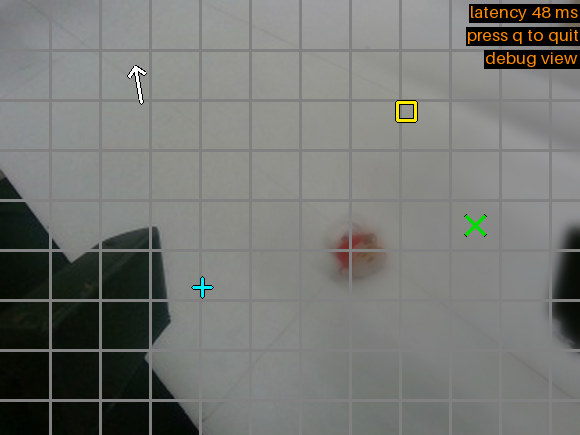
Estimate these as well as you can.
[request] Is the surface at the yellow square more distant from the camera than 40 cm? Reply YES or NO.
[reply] NO
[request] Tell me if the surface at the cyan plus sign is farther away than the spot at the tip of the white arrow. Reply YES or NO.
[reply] NO
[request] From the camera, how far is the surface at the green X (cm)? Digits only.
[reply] 18.5
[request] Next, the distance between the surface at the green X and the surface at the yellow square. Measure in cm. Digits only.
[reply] 8.3
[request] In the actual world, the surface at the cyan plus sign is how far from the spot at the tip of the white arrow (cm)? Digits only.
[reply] 19.9
